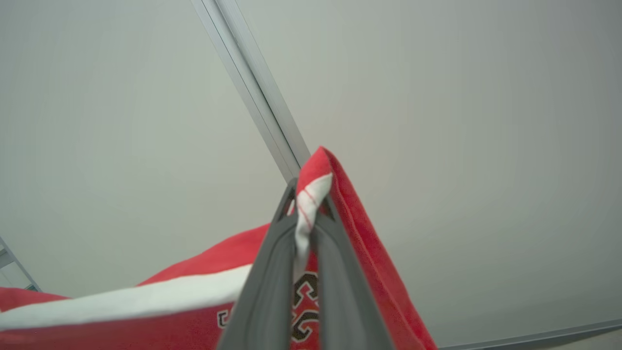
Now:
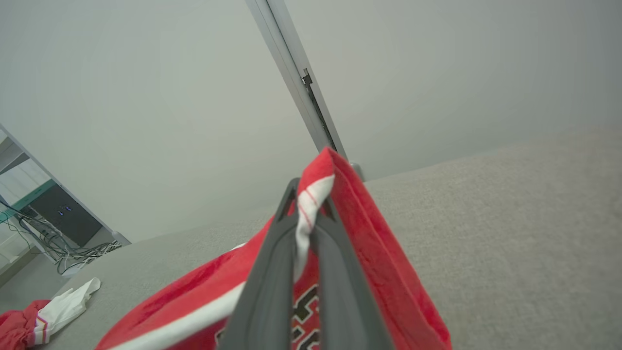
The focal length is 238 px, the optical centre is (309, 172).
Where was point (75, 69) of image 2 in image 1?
[82, 204]
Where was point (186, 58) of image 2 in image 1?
[198, 203]
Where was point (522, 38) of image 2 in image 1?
[565, 191]
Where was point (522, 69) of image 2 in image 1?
[569, 220]
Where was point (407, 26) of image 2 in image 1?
[435, 181]
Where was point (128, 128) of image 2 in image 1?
[127, 263]
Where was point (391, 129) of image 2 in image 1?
[426, 279]
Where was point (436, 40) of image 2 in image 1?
[468, 194]
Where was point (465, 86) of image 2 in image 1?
[508, 237]
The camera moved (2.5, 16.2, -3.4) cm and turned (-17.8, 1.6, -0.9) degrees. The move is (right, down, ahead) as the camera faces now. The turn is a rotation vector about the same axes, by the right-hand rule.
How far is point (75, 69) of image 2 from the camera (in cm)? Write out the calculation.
Match in image 1: (82, 204)
Lens distortion: too large to triangulate
Estimated depth ≈ 58.8 cm
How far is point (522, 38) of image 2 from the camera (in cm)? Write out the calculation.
Match in image 1: (565, 191)
Lens distortion: too large to triangulate
Estimated depth ≈ 41.0 cm
